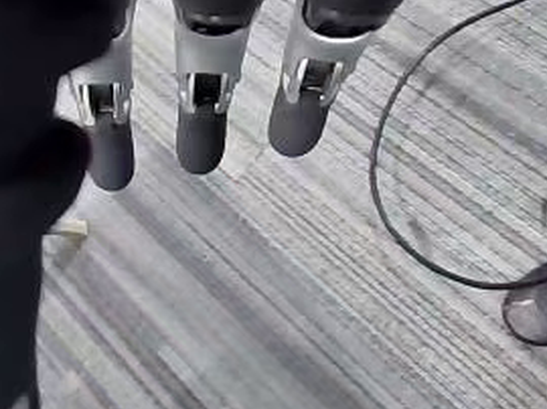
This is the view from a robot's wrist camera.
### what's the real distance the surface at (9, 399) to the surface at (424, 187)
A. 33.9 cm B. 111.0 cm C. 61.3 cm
C. 61.3 cm

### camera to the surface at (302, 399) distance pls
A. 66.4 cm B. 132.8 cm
A. 66.4 cm

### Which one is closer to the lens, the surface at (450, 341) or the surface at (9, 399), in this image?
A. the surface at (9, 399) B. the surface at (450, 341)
A. the surface at (9, 399)

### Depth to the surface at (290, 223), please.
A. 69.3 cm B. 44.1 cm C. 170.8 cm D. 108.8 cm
A. 69.3 cm

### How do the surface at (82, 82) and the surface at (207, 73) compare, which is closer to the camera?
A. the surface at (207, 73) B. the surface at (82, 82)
B. the surface at (82, 82)

